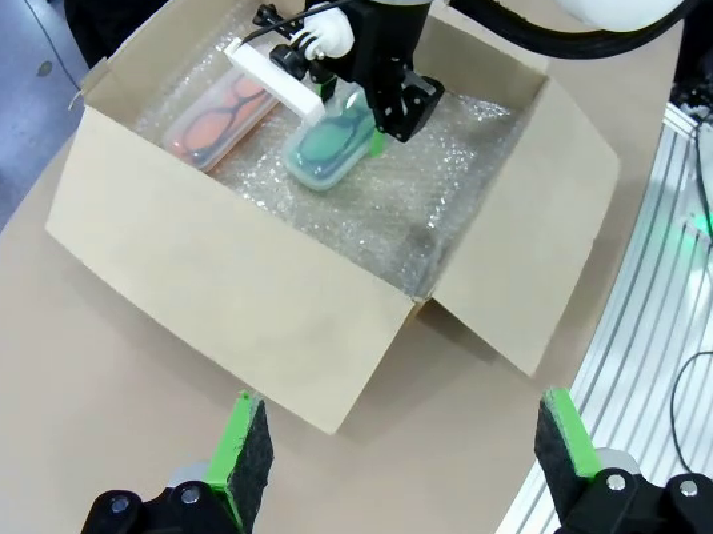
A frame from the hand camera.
Looking through the camera, the spot at (x=492, y=105) is about 47.9 cm away.
The estimated depth of the spot at (x=377, y=356) from the camera is 34.7 cm.
Seen from the camera, the spot at (x=684, y=189) lies further off than the spot at (x=379, y=430) by about 27.4 cm.
The real-world distance between the spot at (x=300, y=360) and the spot at (x=684, y=189) is approximately 70.3 cm.
The spot at (x=375, y=35) and the spot at (x=15, y=465) sit about 50.3 cm from each other.
The spot at (x=15, y=465) appears at a camera distance of 36.5 cm.
Between the spot at (x=492, y=105) and the spot at (x=379, y=430), the distance is 34.6 cm.
From the camera's viewpoint, the farther of the spot at (x=300, y=360) and the spot at (x=375, y=35) is the spot at (x=300, y=360).
